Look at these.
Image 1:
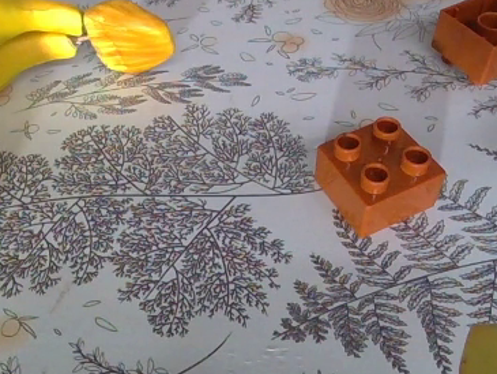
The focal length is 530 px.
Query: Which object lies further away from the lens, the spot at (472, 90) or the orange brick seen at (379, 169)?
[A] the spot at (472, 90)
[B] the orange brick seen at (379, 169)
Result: A
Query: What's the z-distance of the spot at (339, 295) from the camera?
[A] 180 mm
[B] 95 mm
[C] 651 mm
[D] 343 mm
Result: A
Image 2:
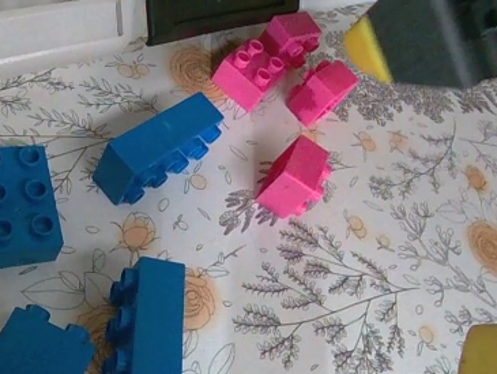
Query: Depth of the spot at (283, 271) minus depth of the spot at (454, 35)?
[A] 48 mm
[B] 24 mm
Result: A
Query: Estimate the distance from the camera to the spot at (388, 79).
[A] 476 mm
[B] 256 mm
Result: B
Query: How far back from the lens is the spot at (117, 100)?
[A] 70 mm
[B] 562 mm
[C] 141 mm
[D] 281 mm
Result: D
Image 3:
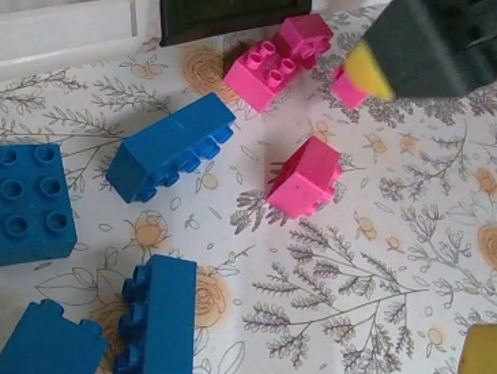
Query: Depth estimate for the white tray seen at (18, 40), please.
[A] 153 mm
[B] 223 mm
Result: B
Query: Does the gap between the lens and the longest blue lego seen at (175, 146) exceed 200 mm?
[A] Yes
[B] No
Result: A
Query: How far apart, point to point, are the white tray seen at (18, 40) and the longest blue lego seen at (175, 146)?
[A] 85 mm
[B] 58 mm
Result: A
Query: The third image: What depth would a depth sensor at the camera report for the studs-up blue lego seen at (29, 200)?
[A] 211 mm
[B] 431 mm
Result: A
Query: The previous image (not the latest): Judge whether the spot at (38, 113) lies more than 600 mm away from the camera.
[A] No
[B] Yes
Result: A
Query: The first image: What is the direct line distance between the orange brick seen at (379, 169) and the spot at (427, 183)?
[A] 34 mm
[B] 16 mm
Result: B
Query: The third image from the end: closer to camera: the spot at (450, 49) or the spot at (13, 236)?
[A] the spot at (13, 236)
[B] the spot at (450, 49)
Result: A
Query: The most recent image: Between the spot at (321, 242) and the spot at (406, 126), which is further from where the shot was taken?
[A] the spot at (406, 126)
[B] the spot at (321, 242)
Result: A
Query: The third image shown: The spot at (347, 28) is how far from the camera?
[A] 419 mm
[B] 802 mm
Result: A
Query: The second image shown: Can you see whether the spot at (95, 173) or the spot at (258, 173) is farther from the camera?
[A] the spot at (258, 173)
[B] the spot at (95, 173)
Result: A
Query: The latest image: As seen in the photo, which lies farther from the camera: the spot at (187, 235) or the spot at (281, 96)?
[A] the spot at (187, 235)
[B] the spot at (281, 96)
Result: B
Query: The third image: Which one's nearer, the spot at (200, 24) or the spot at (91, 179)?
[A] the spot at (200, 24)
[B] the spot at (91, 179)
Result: B
